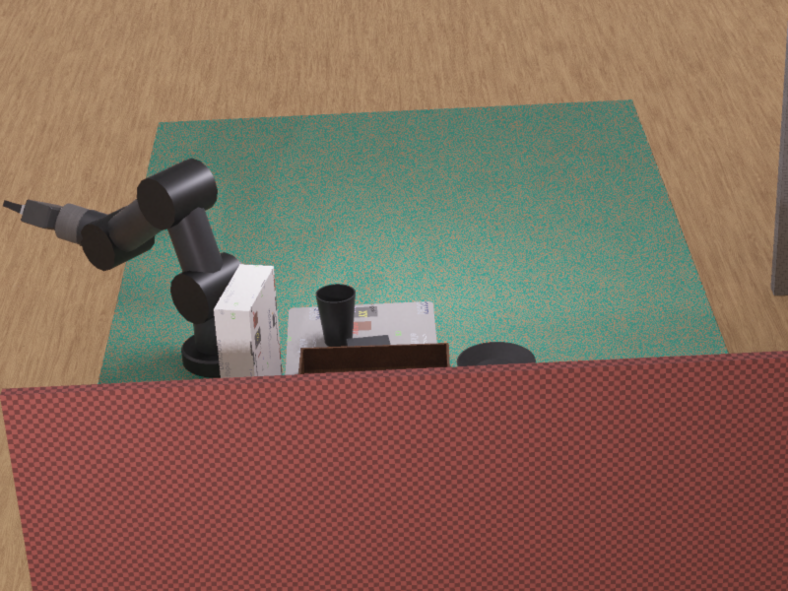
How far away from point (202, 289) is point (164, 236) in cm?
64.5

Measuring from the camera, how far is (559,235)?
3.75 metres

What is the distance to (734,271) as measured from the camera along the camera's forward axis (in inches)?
192.91

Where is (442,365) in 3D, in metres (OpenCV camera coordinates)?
(0.089, 0.128, 3.295)

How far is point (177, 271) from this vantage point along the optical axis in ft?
12.08

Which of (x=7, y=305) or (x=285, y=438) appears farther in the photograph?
(x=7, y=305)

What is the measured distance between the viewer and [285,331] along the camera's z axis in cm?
344.1

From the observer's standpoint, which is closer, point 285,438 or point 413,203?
point 285,438

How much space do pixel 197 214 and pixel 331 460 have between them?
0.78 meters

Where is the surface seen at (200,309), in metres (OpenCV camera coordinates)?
(-0.346, 0.026, 3.236)

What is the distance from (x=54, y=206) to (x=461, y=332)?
84.0 centimetres

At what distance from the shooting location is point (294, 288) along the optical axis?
11.800ft

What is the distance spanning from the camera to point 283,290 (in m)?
3.59

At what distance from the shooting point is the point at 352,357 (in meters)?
3.29

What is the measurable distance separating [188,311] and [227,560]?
2.327 feet

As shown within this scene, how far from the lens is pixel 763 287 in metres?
4.81

